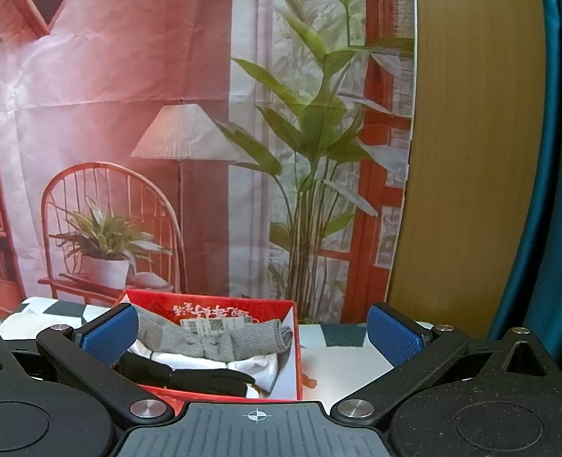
(1) Which has the lower depth value, the surface at (537, 347) or the surface at (358, 135)?
Solution: the surface at (537, 347)
(2) Which has the lower depth value, the surface at (38, 425) or the surface at (351, 224)?
Solution: the surface at (38, 425)
(3) Which has the lower depth value, the surface at (519, 182) or the surface at (56, 355)?
Solution: the surface at (56, 355)
(4) Could you estimate how far the surface at (189, 445) is from the camera?
Solution: approx. 0.048 metres
(5) Checking: how far is the surface at (56, 355) from the surface at (519, 182)?
Solution: approx. 0.761 metres
(6) Measure the surface at (38, 425) to the surface at (351, 224), straight line.
Solution: approx. 0.771 metres
